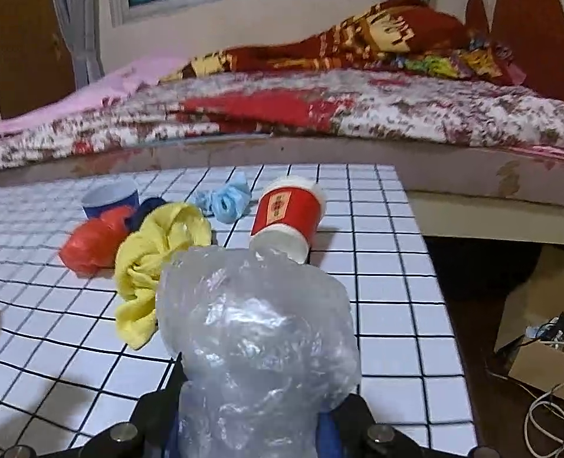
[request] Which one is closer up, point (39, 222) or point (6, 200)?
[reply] Point (39, 222)
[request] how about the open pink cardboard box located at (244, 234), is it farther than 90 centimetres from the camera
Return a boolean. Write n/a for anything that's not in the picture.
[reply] n/a
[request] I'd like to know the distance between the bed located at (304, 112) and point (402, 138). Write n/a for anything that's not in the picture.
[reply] 17.8 centimetres
